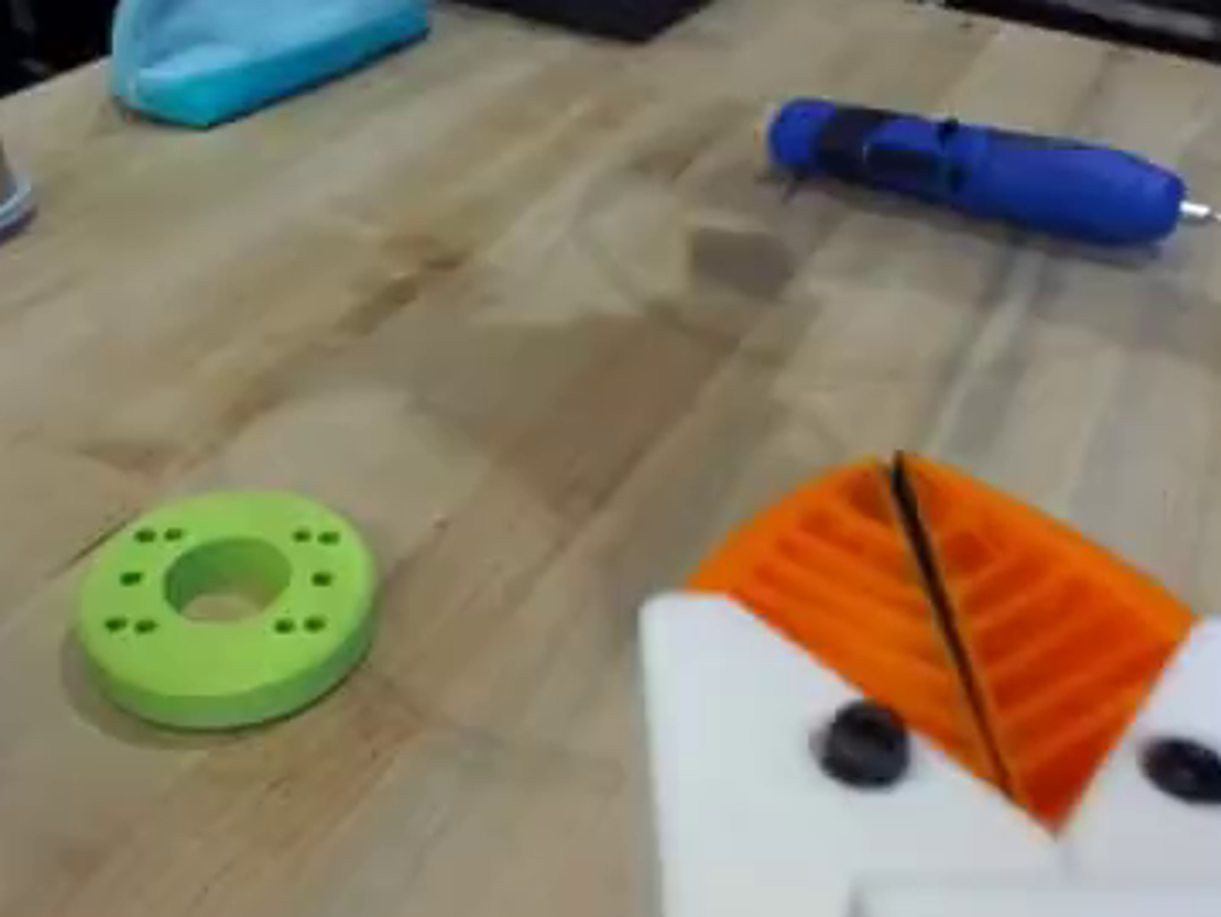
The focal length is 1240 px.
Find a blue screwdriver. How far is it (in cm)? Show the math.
Pixel: (1079, 192)
Edges: (993, 217), (1008, 130)
Apparent size = sqrt((1008 - 993)^2 + (217 - 130)^2) = 88 px
Physical size ≈ 4.3 cm
Depth = focal length * physical size / apparent size = 1240 * 4.3 / 88 = 60.6 cm
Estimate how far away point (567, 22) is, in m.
0.82
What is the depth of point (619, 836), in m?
0.33
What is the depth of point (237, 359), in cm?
50.3
